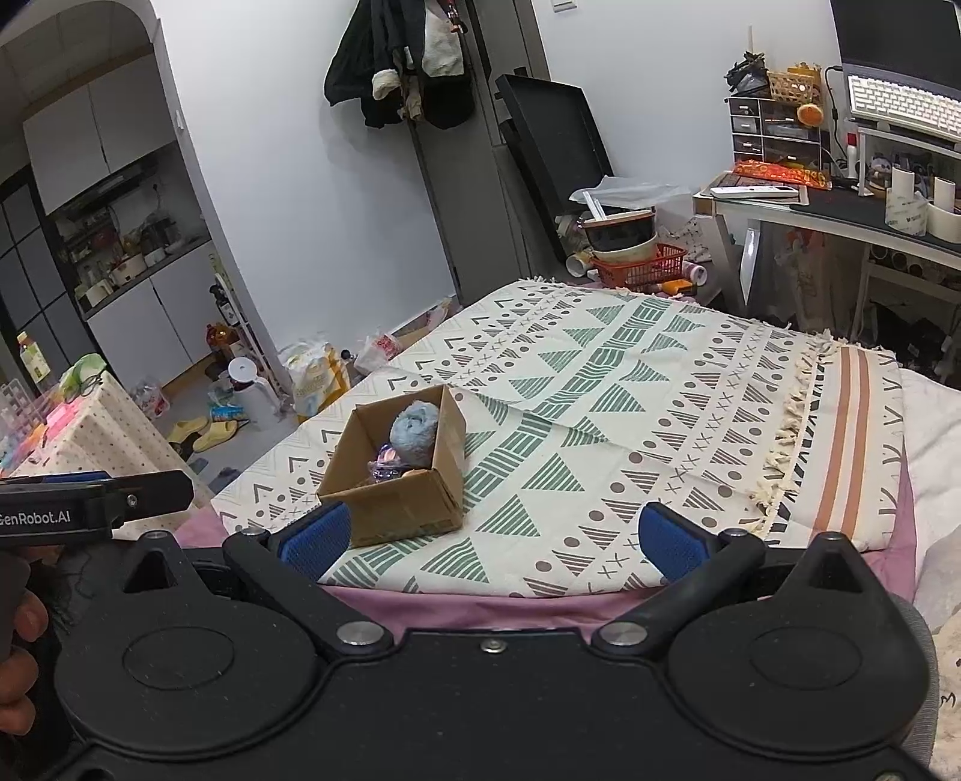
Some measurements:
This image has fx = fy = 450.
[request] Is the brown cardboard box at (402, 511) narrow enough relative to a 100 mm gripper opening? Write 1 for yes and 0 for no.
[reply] 0
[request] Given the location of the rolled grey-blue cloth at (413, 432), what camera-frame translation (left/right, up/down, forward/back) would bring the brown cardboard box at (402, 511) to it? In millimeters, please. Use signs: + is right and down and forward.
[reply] (+2, -87, +69)
